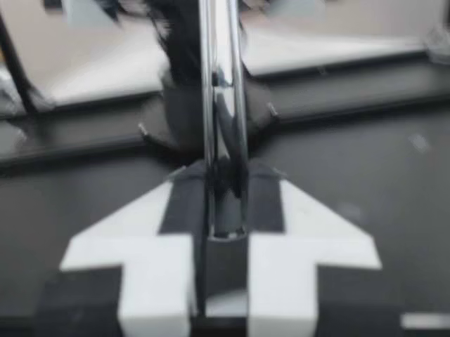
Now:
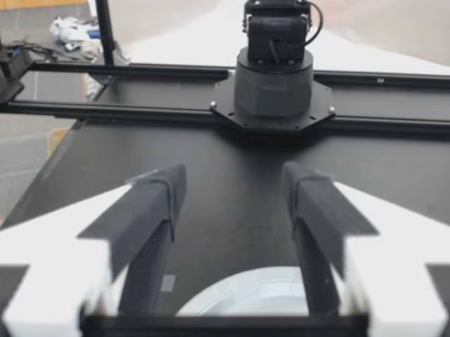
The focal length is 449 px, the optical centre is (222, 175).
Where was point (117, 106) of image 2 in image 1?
[38, 151]
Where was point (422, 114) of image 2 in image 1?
[370, 94]
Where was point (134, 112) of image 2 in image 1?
[59, 154]
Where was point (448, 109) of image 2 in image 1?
[395, 83]
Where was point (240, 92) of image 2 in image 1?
[169, 109]
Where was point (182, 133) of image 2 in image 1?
[115, 167]
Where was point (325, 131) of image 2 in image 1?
[271, 133]
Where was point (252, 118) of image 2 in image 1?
[187, 135]
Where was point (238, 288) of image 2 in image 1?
out of view
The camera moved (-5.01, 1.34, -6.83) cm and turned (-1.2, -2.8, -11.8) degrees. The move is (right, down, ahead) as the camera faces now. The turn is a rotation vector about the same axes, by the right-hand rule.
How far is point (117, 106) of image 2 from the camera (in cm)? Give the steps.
Match in image 1: (38, 151)
Lens distortion: small
Without the rotation = (38, 151) rotated by (1.2, 2.8, 11.8) degrees = (72, 108)
Parallax in x = 72 - 117 = -45 px
Pixels from centre = 72 - 222 = -150 px
Depth = (focal length × move right - pixels from centre × move ahead) / parallax = (449 × (-5.01) - (-150) × (-6.83)) / (-45) = (-2249.49 - 1024.5) / (-45) = -3273.99 / (-45) = 72.8 cm
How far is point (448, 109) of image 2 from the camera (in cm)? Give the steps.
Match in image 1: (395, 83)
Lens distortion: small
Without the rotation = (395, 83) rotated by (1.2, 2.8, 11.8) degrees = (438, 112)
Parallax in x = 438 - 448 = -10 px
Pixels from centre = 438 - 222 = 216 px
Depth = (focal length × move right - pixels from centre × move ahead) / parallax = (449 × (-5.01) - 216 × (-6.83)) / (-10) = (-2249.49 - (-1475.28)) / (-10) = -774.21 / (-10) = 77.4 cm
